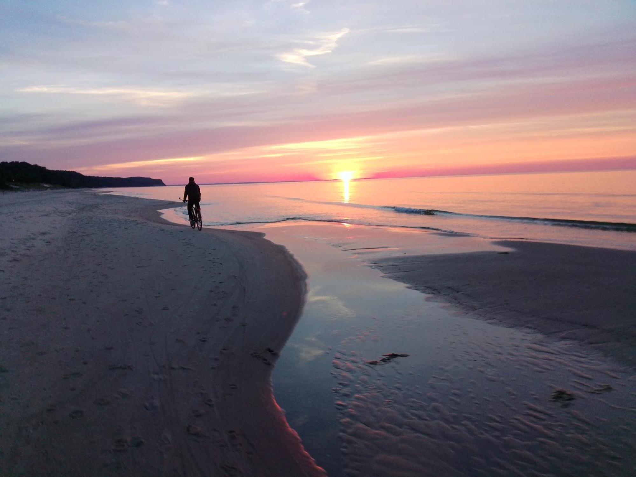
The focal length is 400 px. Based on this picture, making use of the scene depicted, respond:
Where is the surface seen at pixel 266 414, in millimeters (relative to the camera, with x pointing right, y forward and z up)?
(-575, 4500, -1985)

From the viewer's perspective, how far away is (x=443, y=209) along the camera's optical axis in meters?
37.4

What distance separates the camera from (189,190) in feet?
72.3

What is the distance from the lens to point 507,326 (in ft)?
23.7

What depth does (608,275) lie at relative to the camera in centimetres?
1024

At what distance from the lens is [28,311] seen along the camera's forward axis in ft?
22.2

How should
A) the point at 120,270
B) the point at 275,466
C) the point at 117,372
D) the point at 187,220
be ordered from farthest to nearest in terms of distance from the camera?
the point at 187,220 > the point at 120,270 > the point at 117,372 > the point at 275,466

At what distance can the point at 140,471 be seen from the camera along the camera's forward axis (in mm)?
3369

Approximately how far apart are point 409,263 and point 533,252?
15.3 ft

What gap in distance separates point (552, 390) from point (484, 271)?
262 inches

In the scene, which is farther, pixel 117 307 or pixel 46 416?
pixel 117 307

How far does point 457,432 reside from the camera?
166 inches

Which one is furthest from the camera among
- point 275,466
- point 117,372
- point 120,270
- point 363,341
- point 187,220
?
point 187,220

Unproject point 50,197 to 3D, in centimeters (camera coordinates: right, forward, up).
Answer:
(-3847, 5753, 597)

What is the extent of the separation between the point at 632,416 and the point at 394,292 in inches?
220

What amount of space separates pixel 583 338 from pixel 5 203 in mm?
45974

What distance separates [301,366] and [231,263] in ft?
22.6

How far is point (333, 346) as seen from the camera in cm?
659

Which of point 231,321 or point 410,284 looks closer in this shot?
point 231,321

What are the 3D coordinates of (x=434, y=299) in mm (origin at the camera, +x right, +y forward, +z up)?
(2628, 9039, -1384)

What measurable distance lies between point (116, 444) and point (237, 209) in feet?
133

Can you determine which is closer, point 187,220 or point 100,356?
point 100,356

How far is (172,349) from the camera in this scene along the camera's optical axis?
229 inches
